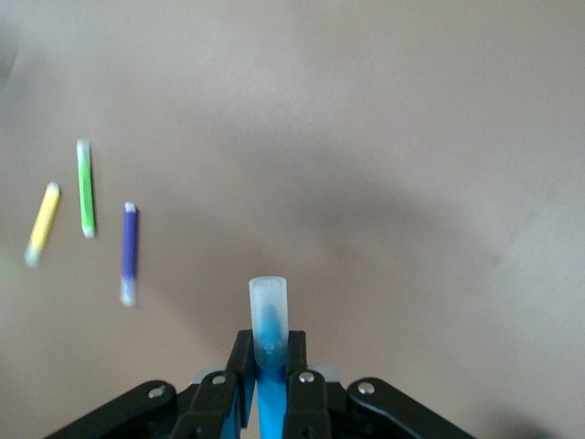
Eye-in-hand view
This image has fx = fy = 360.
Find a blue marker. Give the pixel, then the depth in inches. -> (269, 319), 6 in
